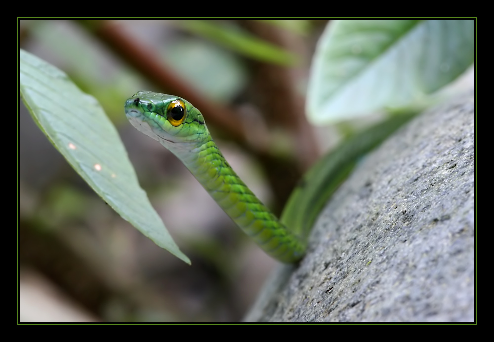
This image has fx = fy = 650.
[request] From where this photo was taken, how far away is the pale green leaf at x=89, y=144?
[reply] 18.3 cm
